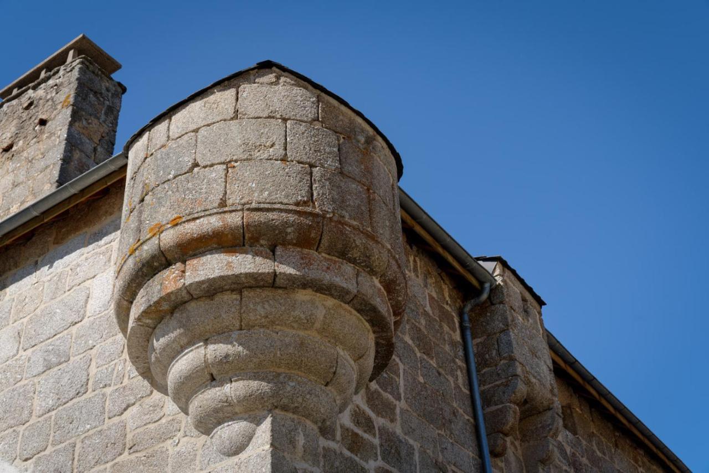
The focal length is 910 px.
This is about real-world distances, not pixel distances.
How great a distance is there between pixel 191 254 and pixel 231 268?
208 millimetres

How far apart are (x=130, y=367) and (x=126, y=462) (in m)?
0.53

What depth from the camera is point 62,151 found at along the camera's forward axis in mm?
7039

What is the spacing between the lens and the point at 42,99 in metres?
7.79

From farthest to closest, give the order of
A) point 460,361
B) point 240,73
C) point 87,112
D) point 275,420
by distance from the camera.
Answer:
1. point 87,112
2. point 460,361
3. point 240,73
4. point 275,420

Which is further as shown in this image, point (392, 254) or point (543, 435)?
point (543, 435)

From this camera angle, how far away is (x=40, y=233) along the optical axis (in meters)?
5.76

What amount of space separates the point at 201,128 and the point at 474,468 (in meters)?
2.64

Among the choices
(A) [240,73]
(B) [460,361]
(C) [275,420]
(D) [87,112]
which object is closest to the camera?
(C) [275,420]

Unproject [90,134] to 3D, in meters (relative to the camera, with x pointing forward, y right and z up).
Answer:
(7.39, -2.15, 0.82)

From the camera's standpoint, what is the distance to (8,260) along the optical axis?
230 inches

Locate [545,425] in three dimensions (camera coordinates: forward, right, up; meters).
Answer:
(5.92, 1.24, -1.23)

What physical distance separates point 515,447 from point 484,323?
83cm

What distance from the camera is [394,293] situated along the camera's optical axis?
3.99 m

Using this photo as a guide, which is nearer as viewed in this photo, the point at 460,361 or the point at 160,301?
the point at 160,301

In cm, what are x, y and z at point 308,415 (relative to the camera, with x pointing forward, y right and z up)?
(361, -18, -71)

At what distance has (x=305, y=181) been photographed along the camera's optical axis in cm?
376

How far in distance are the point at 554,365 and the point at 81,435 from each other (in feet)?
12.2

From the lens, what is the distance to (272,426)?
3475 mm

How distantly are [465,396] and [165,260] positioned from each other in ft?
8.57

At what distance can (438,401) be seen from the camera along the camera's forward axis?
17.3 ft

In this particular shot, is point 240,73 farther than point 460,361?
No

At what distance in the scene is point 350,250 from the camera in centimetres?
374
